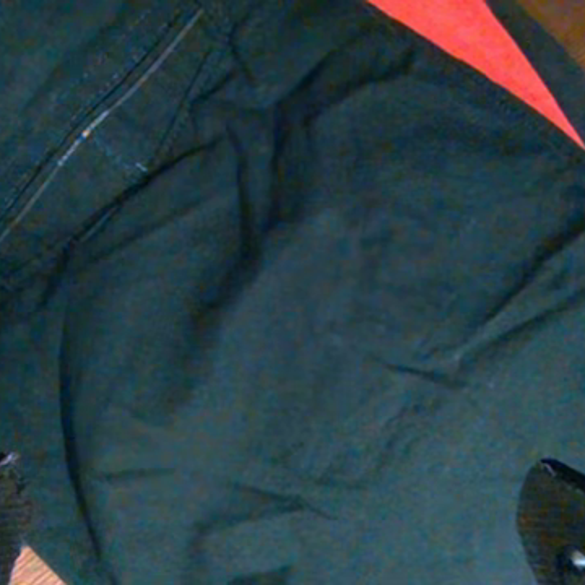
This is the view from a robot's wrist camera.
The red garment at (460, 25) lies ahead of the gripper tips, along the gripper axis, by 0.214 m.
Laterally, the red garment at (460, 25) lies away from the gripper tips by 0.090 m to the right.
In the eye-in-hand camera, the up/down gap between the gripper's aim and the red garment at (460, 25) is 0.083 m up.
